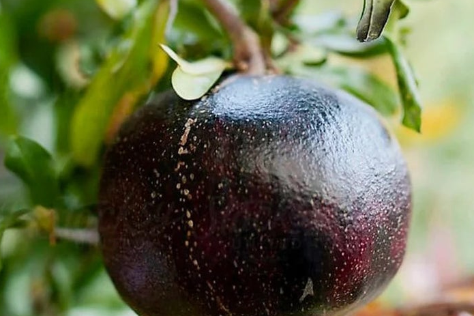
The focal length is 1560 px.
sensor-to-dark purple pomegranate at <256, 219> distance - 34.9 cm
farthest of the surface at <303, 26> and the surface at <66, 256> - the surface at <66, 256>
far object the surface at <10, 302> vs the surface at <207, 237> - the surface at <10, 302>
